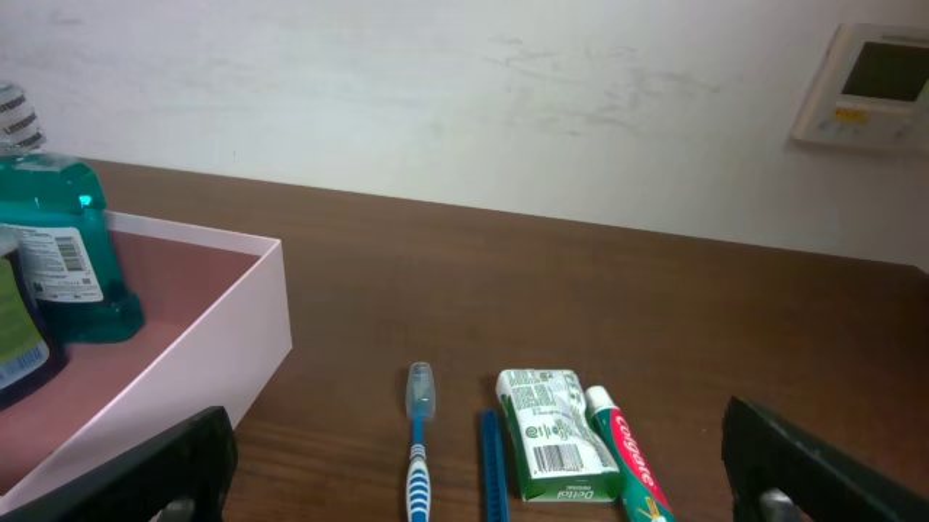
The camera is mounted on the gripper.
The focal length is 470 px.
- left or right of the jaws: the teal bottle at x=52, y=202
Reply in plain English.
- The side of the gripper that the teal bottle at x=52, y=202 is on is the left.
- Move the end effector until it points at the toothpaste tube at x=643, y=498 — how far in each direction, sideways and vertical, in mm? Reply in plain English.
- You point straight at the toothpaste tube at x=643, y=498 after moving 99 mm to the right and 152 mm down.
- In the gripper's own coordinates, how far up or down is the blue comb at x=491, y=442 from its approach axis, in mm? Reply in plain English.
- In the gripper frame, the vertical correction needed to align with the blue comb at x=491, y=442 is 151 mm down.
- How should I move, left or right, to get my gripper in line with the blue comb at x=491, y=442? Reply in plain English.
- Relative to the gripper, the blue comb at x=491, y=442 is on the right.
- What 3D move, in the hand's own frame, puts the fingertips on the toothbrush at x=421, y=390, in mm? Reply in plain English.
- In the tool frame, the offset from the fingertips to the toothbrush at x=421, y=390 is 26 mm to the left, 132 mm down and 169 mm forward.
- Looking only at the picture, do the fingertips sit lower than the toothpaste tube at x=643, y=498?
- No.
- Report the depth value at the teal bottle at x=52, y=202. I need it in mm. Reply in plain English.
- The teal bottle at x=52, y=202 has a depth from the camera of 276 mm.
